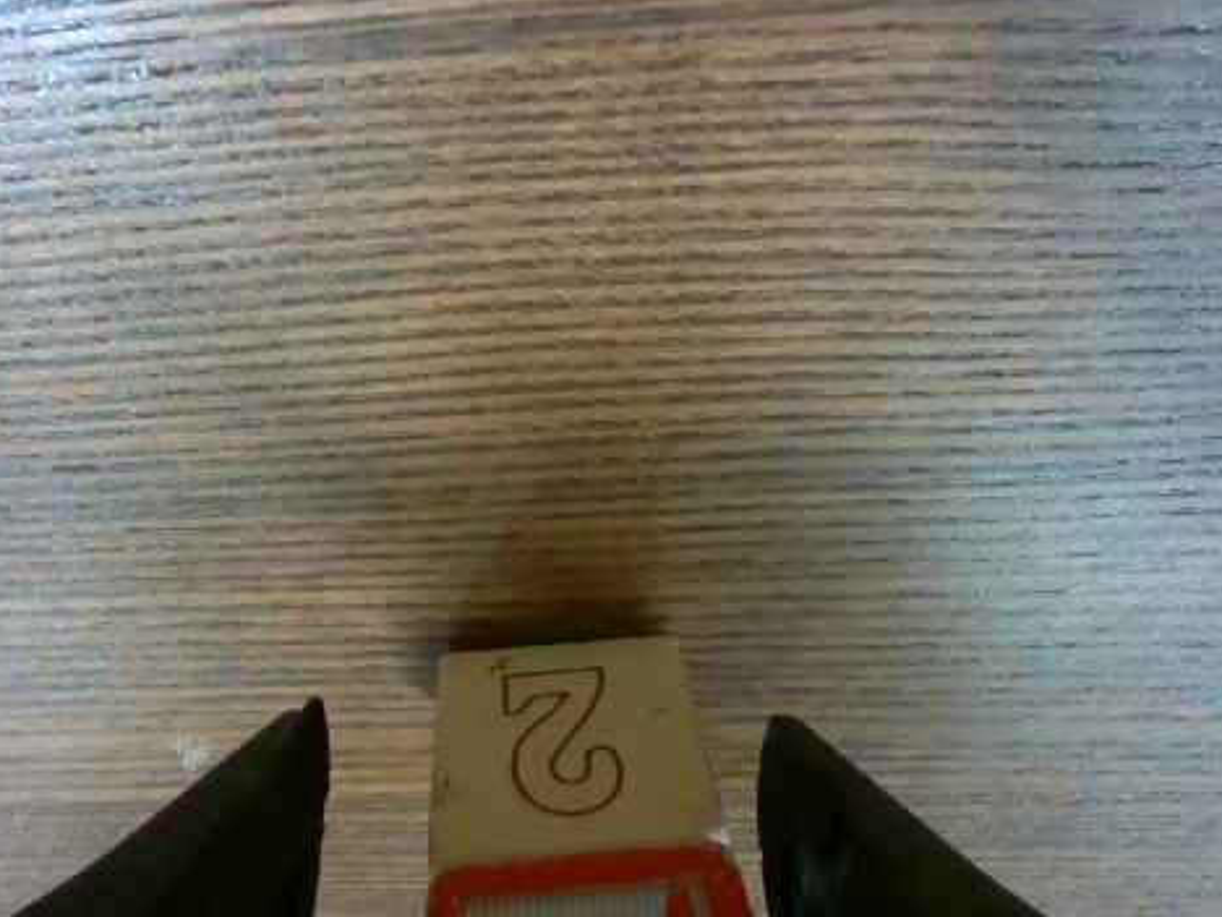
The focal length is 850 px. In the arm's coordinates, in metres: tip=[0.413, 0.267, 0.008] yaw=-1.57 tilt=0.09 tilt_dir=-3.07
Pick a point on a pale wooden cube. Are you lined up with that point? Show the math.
Pale wooden cube: pixel (567, 764)
Where the gripper would land: (543, 755)
Error right in the picture ≈ 0.003 m
Error up in the picture ≈ 0.003 m
Picture right, in the arm's axes = (cos(yaw), sin(yaw)) = (cos(-1.57), sin(-1.57)) = (0.001, -1.000)
Picture up, in the arm's axes = (-sin(yaw), cos(yaw)) = (1.000, 0.001)
Move = error right × picture right + error up × picture up = 0.003 × (0.001, -1.000) + 0.003 × (1.000, 0.001) = (0.003, -0.003) m
New position = tip + move = (0.413, 0.267) + (0.003, -0.003) = (0.416, 0.264) m
Length of the move = √(0.003² + (-0.003)²) = 0.004 m
Lined up (within 0.02 m)? 0.004 < 0.02, so yes
